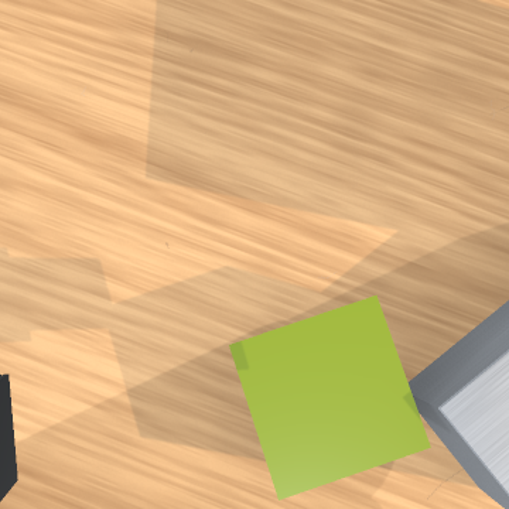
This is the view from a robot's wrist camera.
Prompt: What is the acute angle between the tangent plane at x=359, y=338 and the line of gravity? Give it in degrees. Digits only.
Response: 90

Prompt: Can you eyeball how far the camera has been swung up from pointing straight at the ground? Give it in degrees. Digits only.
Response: 8

